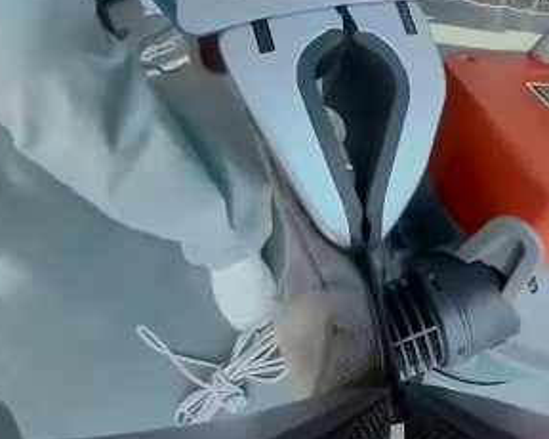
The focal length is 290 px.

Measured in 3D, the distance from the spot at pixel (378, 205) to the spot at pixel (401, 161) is 2.4 cm.
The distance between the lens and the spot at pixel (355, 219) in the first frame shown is 12.9 cm.
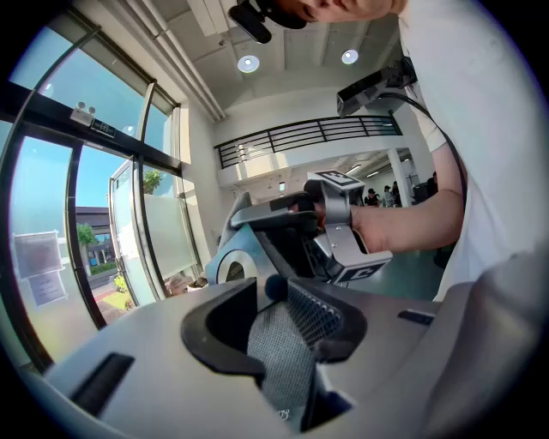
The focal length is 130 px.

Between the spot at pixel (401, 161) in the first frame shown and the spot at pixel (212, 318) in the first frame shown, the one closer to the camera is the spot at pixel (401, 161) in the first frame shown.
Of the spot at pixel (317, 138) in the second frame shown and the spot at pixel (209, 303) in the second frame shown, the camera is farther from the spot at pixel (317, 138) in the second frame shown.
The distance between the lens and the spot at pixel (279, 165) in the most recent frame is 230.3 cm.
